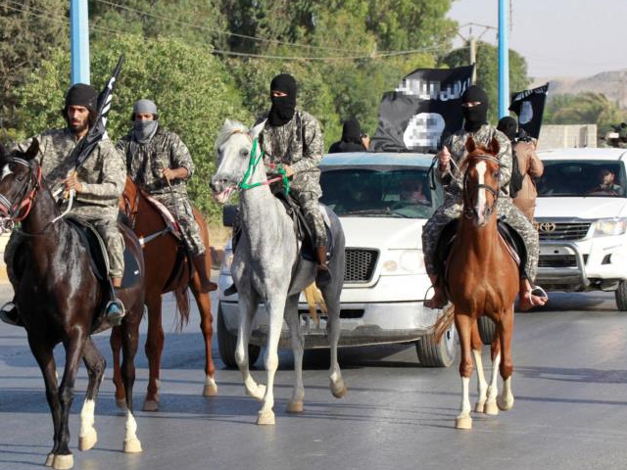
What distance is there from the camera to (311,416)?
431 inches

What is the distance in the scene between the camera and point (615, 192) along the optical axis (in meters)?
19.0

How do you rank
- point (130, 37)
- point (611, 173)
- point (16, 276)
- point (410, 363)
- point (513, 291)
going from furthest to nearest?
1. point (130, 37)
2. point (611, 173)
3. point (410, 363)
4. point (513, 291)
5. point (16, 276)

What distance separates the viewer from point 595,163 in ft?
63.7

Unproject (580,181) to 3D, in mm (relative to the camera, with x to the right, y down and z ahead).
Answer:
(3657, -732, 19305)

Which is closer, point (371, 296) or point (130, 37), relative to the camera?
point (371, 296)

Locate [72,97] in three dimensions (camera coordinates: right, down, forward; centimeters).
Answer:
(-164, -94, 966)

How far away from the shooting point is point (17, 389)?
495 inches

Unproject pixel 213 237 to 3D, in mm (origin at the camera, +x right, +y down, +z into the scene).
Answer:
(-2356, 58, 33198)

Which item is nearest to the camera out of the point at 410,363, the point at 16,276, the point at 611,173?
the point at 16,276

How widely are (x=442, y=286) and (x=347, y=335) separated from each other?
1.73 m

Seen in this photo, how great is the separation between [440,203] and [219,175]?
15.5 ft

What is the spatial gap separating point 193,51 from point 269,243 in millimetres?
27080

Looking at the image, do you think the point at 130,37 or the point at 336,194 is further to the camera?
the point at 130,37

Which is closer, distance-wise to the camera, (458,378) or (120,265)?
(120,265)

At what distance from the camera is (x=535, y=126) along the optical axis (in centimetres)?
2349

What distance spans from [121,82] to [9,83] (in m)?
11.0

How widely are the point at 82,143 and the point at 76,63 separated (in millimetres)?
12294

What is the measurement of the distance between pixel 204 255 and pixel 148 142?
1066 millimetres

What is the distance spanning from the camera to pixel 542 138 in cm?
7489

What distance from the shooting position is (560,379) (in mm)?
12729

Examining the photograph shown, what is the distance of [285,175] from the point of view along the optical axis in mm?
10904

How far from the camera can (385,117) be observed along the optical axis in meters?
22.4
